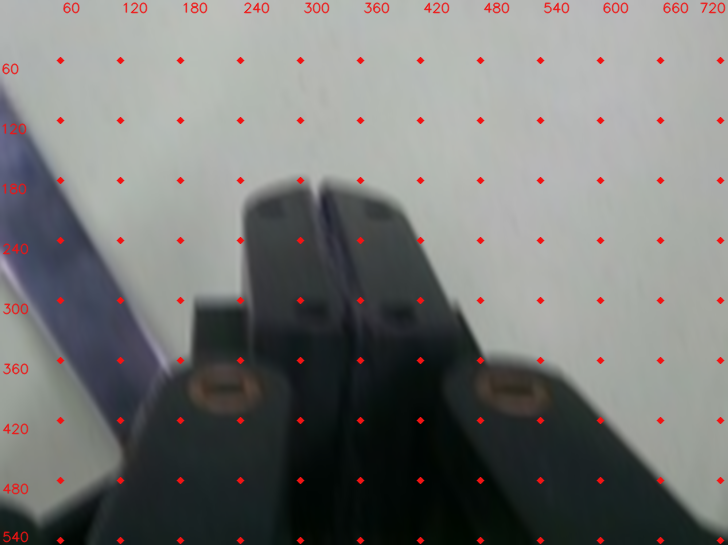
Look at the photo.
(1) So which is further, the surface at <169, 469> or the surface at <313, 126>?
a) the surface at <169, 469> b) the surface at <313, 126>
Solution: b) the surface at <313, 126>
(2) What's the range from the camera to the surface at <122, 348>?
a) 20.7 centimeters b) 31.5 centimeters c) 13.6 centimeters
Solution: c) 13.6 centimeters
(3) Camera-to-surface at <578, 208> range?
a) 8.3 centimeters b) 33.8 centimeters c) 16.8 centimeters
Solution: c) 16.8 centimeters
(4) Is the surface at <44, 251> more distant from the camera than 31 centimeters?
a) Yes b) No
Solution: b) No
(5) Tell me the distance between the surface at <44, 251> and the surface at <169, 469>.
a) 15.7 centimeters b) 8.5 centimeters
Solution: b) 8.5 centimeters
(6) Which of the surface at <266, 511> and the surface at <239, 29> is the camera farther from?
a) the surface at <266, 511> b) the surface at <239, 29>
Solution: b) the surface at <239, 29>
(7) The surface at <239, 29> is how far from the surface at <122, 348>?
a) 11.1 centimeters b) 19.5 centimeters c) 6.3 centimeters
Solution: c) 6.3 centimeters
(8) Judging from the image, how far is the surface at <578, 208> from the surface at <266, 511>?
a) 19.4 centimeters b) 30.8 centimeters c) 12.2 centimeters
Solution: c) 12.2 centimeters
